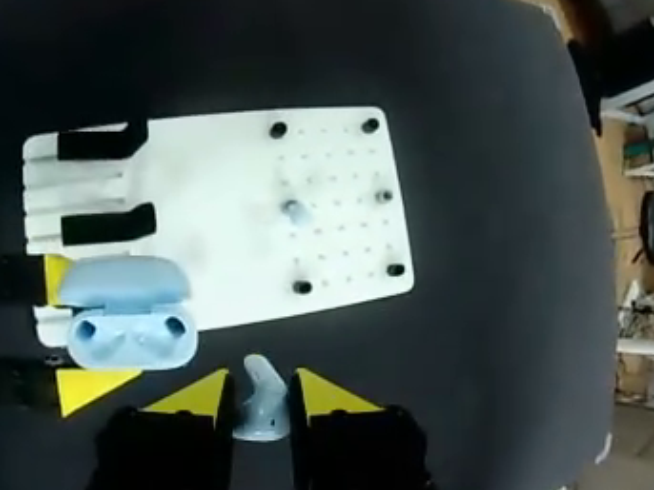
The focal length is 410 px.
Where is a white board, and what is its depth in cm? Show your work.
Pixel: (218, 180)
Edges: (202, 116), (228, 324)
Span in the image = sqrt((228 - 202)^2 + (324 - 116)^2) = 210 px
Physical span ≈ 15.8 cm
Distance = focal length * physical span / span in the image = 410 * 15.8 / 210 = 30.8 cm
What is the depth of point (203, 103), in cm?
30.3
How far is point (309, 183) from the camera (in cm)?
31.2
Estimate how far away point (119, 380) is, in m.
0.146
